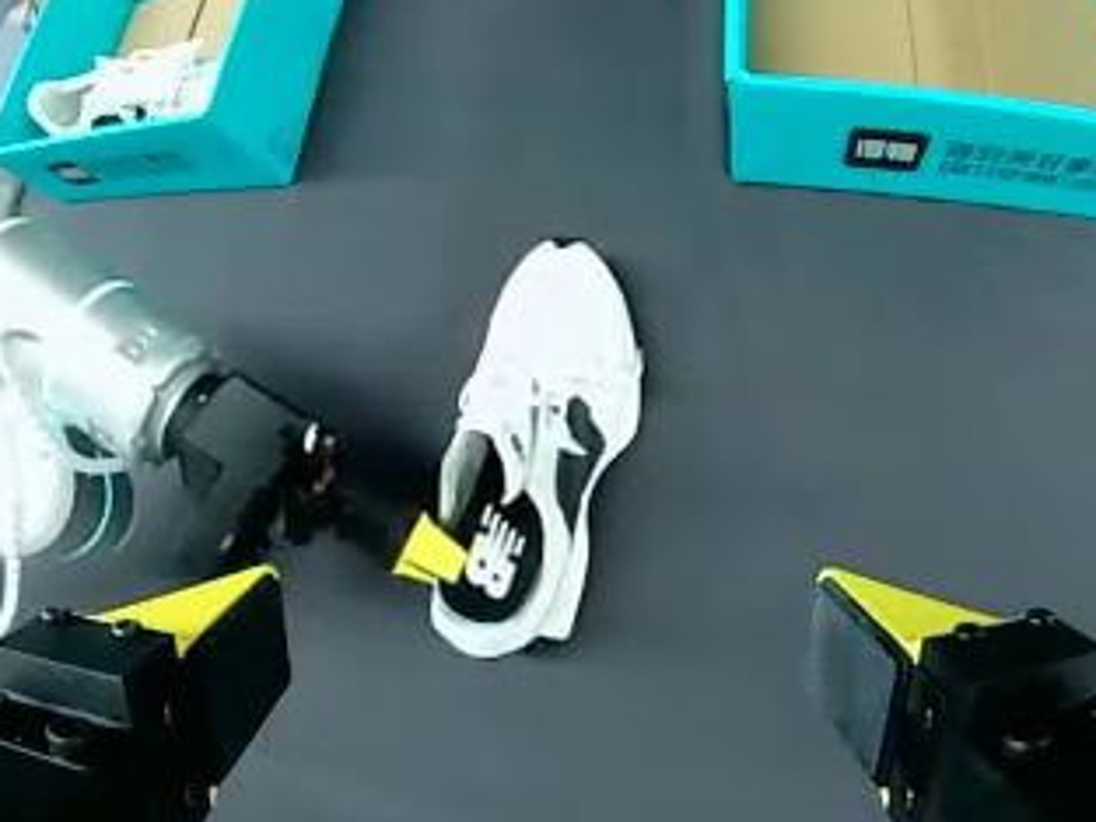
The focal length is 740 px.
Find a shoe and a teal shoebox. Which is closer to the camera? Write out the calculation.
Shoe: at (548, 407), depth ≈ 45.9 cm
Teal shoebox: at (898, 57), depth ≈ 54.0 cm
Depths: 45.9 < 54.0
Answer: shoe
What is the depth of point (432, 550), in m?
0.409
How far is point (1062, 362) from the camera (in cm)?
45.2
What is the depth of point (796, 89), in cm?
41.6
